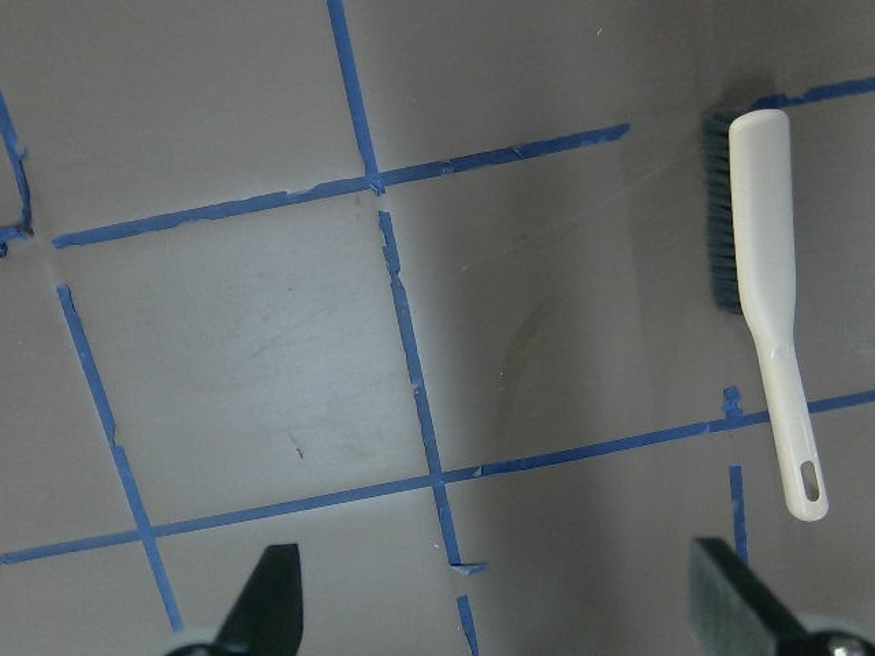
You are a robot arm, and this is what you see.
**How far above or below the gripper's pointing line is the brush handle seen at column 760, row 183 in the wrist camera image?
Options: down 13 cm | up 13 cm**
up 13 cm

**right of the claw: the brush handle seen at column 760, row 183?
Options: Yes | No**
Yes

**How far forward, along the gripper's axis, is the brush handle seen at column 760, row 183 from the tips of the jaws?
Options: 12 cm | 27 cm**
27 cm

